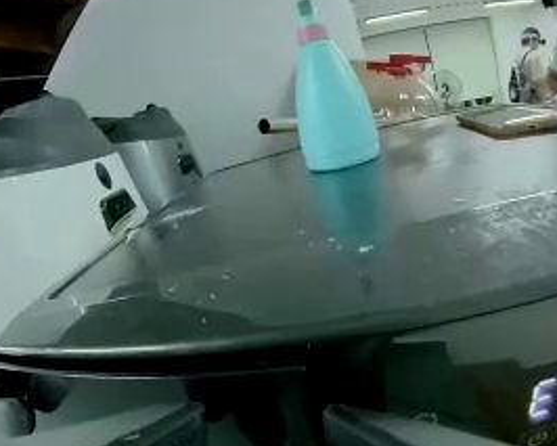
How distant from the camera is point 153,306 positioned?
13.4 cm

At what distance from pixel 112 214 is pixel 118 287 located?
0.41 metres

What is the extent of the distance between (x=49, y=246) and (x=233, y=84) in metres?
1.27

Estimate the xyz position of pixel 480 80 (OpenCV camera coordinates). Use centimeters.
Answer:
(393.2, -283.5, 537.0)

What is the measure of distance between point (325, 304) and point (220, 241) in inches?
3.54

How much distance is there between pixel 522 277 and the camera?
8.7 centimetres

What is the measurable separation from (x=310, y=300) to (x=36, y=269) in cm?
41.1

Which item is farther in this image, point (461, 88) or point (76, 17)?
point (461, 88)

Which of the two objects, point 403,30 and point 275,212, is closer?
point 275,212

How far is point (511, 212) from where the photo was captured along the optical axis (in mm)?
131

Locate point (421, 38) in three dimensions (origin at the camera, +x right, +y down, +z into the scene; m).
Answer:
(2.612, -3.403, 5.133)

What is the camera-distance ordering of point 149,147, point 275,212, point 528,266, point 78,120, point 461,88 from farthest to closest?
1. point 461,88
2. point 149,147
3. point 78,120
4. point 275,212
5. point 528,266

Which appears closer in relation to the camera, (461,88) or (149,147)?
(149,147)

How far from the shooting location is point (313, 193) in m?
0.23

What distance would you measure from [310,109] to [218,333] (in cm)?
26.3

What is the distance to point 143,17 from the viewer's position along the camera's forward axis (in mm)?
1295

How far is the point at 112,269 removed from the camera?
19.4 centimetres

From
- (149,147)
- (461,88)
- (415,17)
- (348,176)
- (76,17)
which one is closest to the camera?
(348,176)

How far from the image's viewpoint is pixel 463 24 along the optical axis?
502.2 centimetres

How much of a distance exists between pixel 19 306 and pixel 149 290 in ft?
1.12

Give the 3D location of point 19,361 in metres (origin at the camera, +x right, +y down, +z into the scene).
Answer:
(-0.138, 0.072, 0.130)

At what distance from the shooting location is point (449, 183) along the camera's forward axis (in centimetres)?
17.4

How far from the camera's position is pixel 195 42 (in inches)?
53.46
